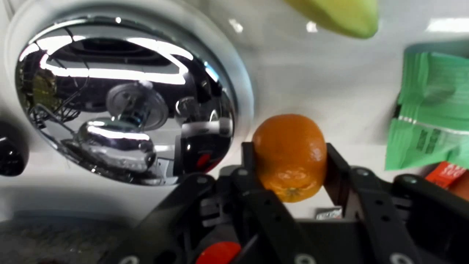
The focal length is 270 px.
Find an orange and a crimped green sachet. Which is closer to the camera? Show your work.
Orange: pixel (289, 161), depth: about 14.0 cm
Crimped green sachet: pixel (432, 106), depth: about 16.3 cm
Depths: 14.0 < 16.3
Closer: orange
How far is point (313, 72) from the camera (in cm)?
16.7
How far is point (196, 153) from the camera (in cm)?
17.8
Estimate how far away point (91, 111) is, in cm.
15.6
